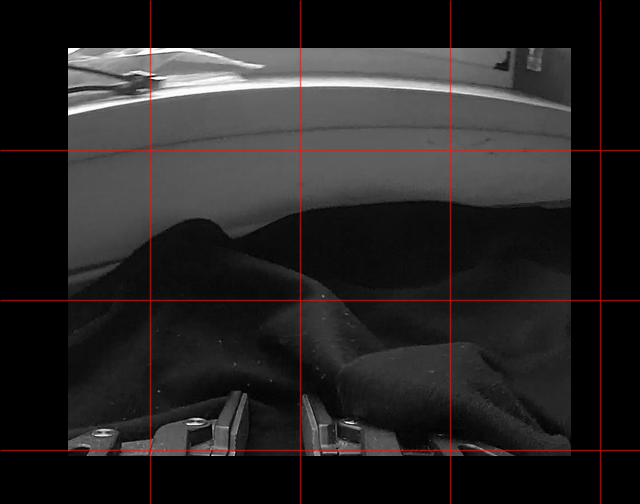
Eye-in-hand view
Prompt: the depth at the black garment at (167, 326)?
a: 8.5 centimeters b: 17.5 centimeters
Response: b: 17.5 centimeters

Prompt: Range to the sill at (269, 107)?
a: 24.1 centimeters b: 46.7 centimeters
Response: a: 24.1 centimeters

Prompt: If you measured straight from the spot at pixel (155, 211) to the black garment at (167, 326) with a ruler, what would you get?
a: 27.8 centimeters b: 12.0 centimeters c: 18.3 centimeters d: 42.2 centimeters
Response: b: 12.0 centimeters

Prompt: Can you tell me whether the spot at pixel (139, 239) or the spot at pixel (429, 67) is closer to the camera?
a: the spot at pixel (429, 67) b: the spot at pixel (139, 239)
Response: b: the spot at pixel (139, 239)

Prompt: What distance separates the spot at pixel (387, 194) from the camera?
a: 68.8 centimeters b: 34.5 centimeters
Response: b: 34.5 centimeters

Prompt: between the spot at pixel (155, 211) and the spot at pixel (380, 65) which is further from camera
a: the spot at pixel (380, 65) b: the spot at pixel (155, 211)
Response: a: the spot at pixel (380, 65)

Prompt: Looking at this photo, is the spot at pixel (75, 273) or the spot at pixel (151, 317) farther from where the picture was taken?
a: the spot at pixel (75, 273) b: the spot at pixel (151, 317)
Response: a: the spot at pixel (75, 273)

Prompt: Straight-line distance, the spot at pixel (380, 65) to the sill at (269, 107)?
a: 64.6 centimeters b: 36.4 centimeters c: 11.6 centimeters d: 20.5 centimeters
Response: d: 20.5 centimeters

